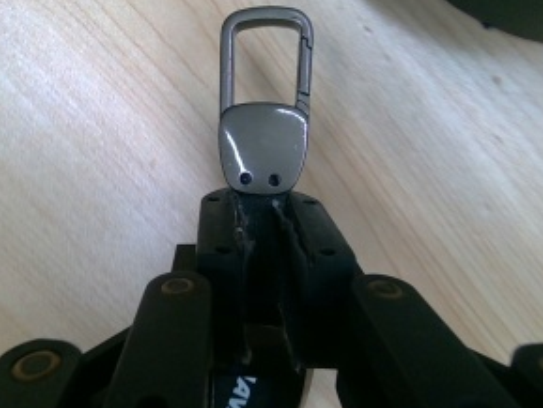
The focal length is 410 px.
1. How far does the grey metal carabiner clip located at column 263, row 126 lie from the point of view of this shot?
Measured from the camera, the grey metal carabiner clip located at column 263, row 126 is 0.092 m away.
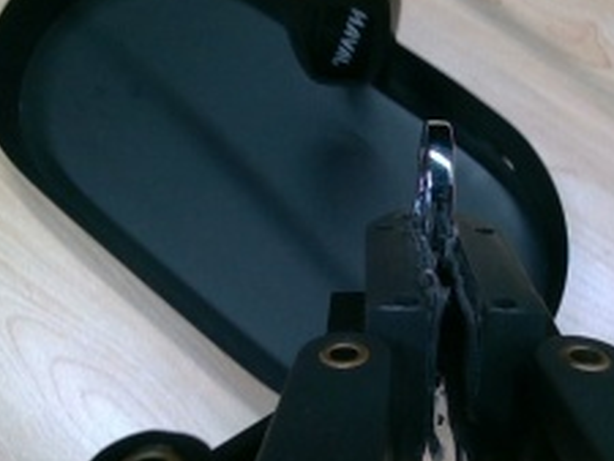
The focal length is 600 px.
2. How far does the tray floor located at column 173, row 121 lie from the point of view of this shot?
Measured from the camera, the tray floor located at column 173, row 121 is 0.308 m away.
